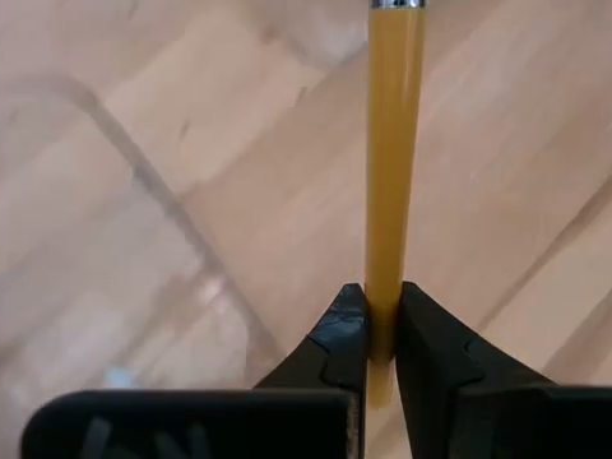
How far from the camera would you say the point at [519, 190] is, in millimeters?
273 millimeters

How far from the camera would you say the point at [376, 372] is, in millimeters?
96 millimeters

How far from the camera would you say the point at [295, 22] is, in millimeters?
301 millimeters

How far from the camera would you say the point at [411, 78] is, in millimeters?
71 millimeters

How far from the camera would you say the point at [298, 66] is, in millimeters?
294 millimeters

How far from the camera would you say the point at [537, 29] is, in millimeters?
294 millimeters

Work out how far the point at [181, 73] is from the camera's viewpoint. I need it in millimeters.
296 millimeters

